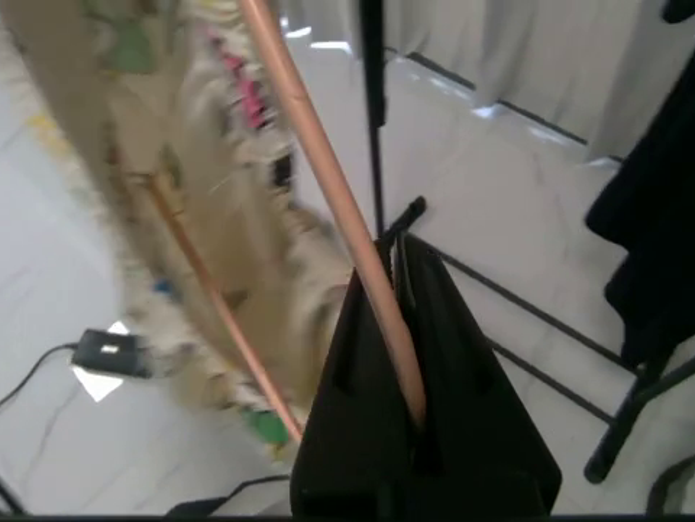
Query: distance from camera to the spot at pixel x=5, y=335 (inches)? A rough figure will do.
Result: 50 inches
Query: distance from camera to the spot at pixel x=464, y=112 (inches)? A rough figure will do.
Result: 62 inches
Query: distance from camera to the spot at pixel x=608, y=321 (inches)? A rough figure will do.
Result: 45 inches
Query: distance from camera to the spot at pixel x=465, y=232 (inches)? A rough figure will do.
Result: 53 inches
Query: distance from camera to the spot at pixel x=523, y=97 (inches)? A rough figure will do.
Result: 59 inches
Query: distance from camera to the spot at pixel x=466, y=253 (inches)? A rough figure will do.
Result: 51 inches
